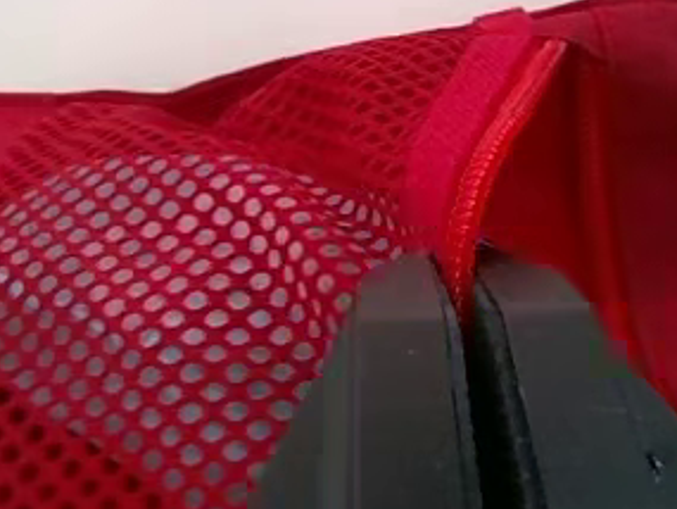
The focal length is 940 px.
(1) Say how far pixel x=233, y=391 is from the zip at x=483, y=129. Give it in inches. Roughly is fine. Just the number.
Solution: 2
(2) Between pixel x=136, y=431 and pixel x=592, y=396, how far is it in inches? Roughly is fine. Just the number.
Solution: 3
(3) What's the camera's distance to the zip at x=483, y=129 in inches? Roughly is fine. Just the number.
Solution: 4
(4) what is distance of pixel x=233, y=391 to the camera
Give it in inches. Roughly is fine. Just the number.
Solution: 5
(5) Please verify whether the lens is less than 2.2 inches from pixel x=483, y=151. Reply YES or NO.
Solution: NO
